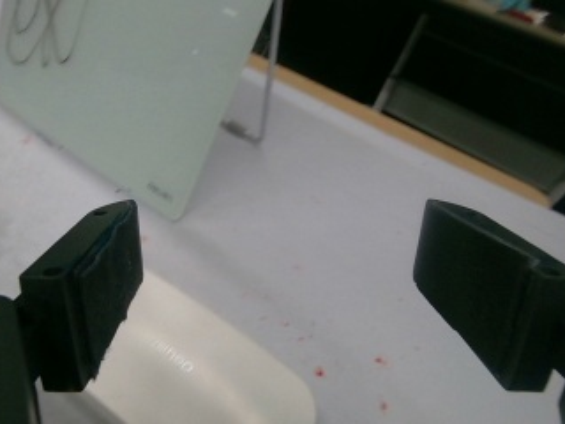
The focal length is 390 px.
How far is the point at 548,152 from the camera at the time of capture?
1382mm

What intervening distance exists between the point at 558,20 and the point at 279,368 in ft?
4.297

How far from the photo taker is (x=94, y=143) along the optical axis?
0.884ft

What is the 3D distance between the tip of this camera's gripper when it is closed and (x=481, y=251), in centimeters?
5.2

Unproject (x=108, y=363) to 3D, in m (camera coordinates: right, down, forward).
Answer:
(-0.083, 0.072, 0.176)

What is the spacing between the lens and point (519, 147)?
1417 mm

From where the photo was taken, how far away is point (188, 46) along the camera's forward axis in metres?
0.230

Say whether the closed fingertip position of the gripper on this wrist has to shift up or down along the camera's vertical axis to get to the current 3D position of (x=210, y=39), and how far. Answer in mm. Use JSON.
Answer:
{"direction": "up", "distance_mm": 109}

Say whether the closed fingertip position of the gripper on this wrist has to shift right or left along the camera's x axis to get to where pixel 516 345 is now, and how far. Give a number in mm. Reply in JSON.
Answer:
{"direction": "right", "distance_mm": 43}

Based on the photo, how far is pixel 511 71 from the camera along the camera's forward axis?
1.314 m

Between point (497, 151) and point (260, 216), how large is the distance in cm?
142.9

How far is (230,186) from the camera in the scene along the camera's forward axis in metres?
0.305

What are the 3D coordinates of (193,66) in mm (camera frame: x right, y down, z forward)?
(-55, -90, 231)

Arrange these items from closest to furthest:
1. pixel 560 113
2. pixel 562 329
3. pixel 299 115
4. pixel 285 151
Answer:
pixel 562 329, pixel 285 151, pixel 299 115, pixel 560 113

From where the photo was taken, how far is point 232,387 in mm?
186

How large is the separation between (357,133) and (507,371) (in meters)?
0.387

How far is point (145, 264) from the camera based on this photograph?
22.7cm

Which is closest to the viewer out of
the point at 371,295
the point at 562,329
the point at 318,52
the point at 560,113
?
the point at 562,329

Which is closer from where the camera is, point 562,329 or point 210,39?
point 562,329

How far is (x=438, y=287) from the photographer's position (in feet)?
0.291

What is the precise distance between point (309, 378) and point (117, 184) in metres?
0.184

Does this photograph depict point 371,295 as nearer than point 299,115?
Yes

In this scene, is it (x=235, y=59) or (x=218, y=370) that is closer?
(x=218, y=370)

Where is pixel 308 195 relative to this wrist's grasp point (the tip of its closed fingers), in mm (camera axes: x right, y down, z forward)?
(22, -21, 214)

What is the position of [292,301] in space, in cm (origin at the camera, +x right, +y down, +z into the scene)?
(0.5, 5.5, 23.9)

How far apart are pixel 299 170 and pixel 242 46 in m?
0.147

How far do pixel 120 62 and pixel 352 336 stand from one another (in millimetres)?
232
